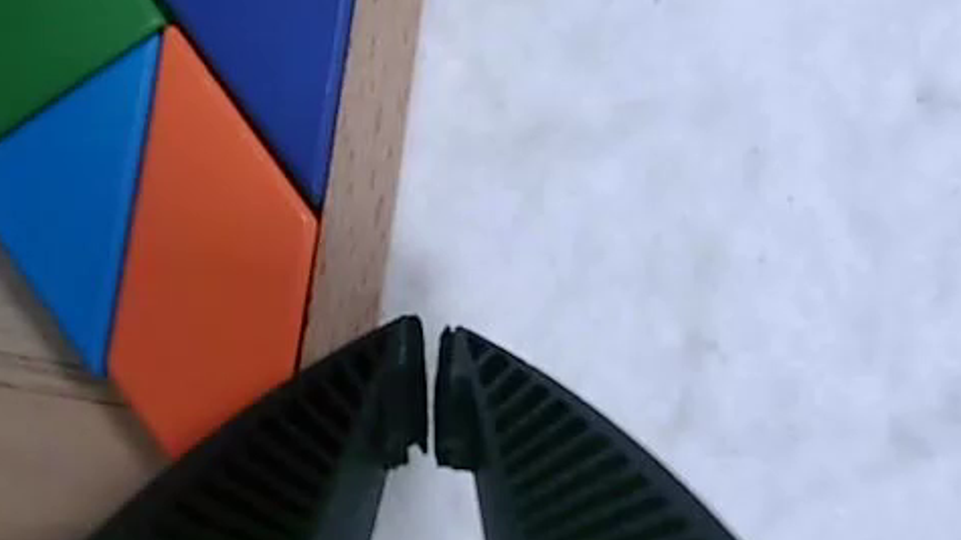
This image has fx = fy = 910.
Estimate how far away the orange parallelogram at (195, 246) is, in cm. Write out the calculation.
Physical size ≈ 2.6 cm
Edges: (130, 235), (311, 266)
Apparent size = √((311 − 130)² + (266 − 235)²) = 184 px
Depth = focal length × physical size / apparent size = 910 × 2.6 / 184 = 12.9 cm
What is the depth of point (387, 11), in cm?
13.9
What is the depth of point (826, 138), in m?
0.145
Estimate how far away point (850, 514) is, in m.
0.141
